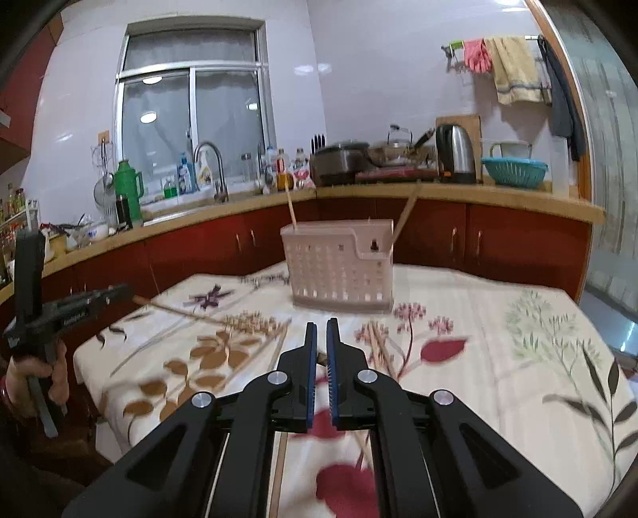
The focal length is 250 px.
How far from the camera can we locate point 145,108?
1.06 metres

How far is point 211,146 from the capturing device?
1.12 meters

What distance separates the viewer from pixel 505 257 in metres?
0.53

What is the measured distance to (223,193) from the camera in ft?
4.12

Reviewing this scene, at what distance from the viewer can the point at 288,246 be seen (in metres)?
0.41

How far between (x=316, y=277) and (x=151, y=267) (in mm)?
706

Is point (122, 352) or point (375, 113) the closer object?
point (122, 352)

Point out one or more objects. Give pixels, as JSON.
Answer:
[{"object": "chopstick", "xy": [180, 313]}]

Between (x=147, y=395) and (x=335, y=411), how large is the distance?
1.101ft

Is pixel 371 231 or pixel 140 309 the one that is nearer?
pixel 371 231

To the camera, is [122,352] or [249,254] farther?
[249,254]

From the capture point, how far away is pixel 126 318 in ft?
1.52

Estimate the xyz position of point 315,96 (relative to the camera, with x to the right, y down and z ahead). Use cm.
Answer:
(-4.0, -135.9, 158.7)

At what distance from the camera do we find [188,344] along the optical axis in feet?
1.20

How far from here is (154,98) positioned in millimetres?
1070

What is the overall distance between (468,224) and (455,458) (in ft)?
2.27

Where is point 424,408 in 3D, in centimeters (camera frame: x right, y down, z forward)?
(3.2, 4.3, 6.2)

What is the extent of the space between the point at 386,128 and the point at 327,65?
822 millimetres
